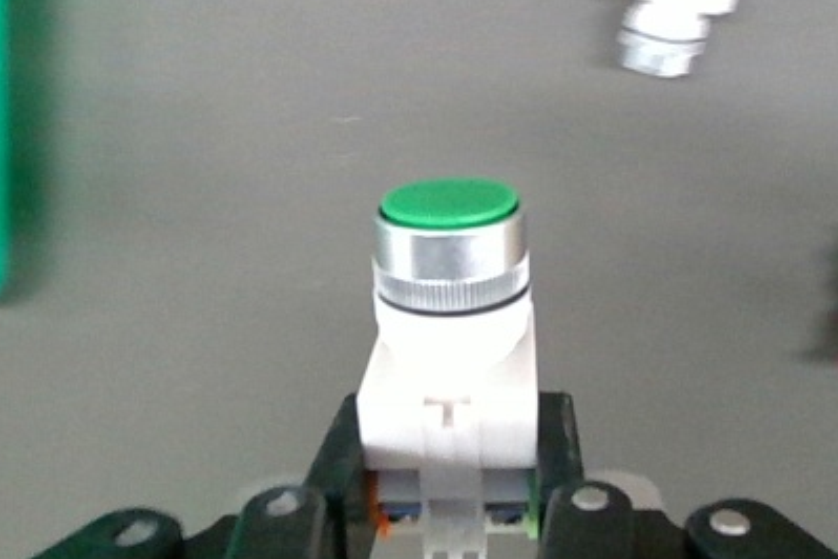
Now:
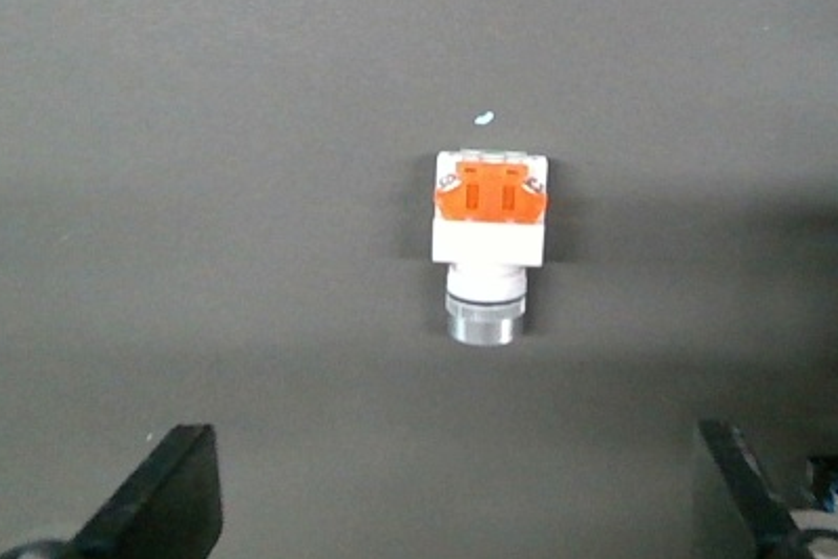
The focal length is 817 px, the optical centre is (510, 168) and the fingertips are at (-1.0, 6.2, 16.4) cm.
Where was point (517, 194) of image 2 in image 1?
out of view
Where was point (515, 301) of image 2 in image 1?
[695, 42]
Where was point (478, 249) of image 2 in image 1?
out of view
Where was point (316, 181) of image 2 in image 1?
out of view
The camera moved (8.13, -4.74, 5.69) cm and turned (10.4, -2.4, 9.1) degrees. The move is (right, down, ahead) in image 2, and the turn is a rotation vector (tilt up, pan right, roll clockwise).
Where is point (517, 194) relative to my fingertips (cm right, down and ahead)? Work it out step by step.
In image 1: out of view, so can't triangulate
Depth ≈ 26.4 cm
Right of the camera = (x − centre x) × depth ÷ focal length = (517 − 510) × 26.4 ÷ 817 = 0.2 cm
Down from the camera = (y − centre y) × depth ÷ focal length = (194 − 168) × 26.4 ÷ 817 = 0.8 cm
From the fingertips = (right, down, depth) − fingertips = (0.2, 0.8, 26.4) − (-1.0, 6.2, 16.4) = (1.2, -5.4, 10.0) cm
Would the fingertips close on that exact spot? no
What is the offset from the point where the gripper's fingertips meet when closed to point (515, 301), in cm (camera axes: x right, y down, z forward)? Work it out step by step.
In image 1: (695, 42)
Lens distortion: small
Without the rotation = (695, 42) rotated by (-10.4, 2.4, -9.1) degrees = (718, 160)
Disparity in x = 718 − 515 = 203 px
Pixels from centre = 718 − 510 = 208 px
Depth = (focal length × move right − pixels from centre × move ahead) ÷ disparity = (817 × 8.13 − 208 × 5.69) ÷ 203 = (6642.21 − 1183.52) ÷ 203 = 5458.69 ÷ 203 = 26.9 cm
Right of the camera = (x − centre x) × depth ÷ focal length = (515 − 510) × 26.9 ÷ 817 = 0.2 cm
Down from the camera = (y − centre y) × depth ÷ focal length = (301 − 168) × 26.9 ÷ 817 = 4.4 cm
From the fingertips = (right, down, depth) − fingertips = (0.2, 4.4, 26.9) − (-1.0, 6.2, 16.4) = (1.2, -1.8, 10.5) cm
Would the fingertips close on that exact spot? no
